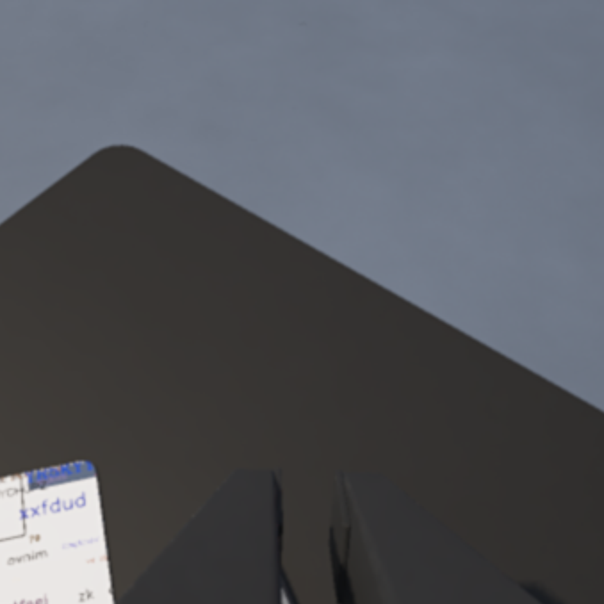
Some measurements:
Input: What's the range from the camera to point [571, 209]? Give it in millimeters. Digits only.
Output: 281
Input: Where along the depth axis is point [77, 257], counting from the camera? Give it in millimeters. Digits only.
Output: 248
Input: what is distance of point [403, 369] to the camera
Give it in millimeters. Digits only.
Output: 231
Input: i need the depth for point [571, 275]
Give it in millimeters. Digits only.
Output: 262
